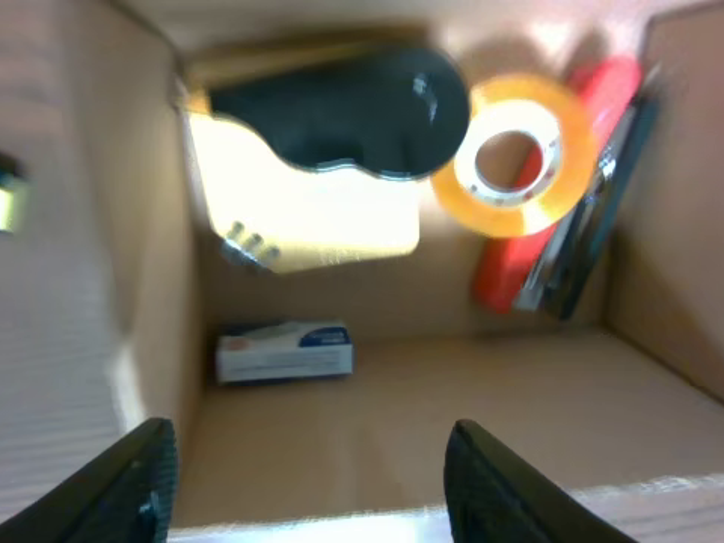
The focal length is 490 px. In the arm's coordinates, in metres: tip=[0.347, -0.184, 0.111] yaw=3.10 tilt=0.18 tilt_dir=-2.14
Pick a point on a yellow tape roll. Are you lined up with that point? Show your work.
Yellow tape roll: at (522, 103)
Spot straight below the gripper: (279, 270)
Gap right in the image ≈ 0.083 m
Gap up in the image ≈ 0.068 m
Image right, in the arm's axes = (cos(yaw), sin(yaw)) = (cos(3.10), sin(3.10)) = (-0.999, 0.042)
Image up, in the arm's axes = (-sin(yaw), cos(yaw)) = (-0.042, -0.999)
Move = gap right × image right + gap up × image up = 0.083 × (-0.999, 0.042) + 0.068 × (-0.042, -0.999) = (-0.086, -0.064) m
Target = tip + move = (0.347, -0.184) + (-0.086, -0.064) = (0.261, -0.248) m
Distance to move = √((-0.086)² + (-0.064)²) = 0.107 m
Lined up (within 0.02 m)? 0.107 ≥ 0.02, so no
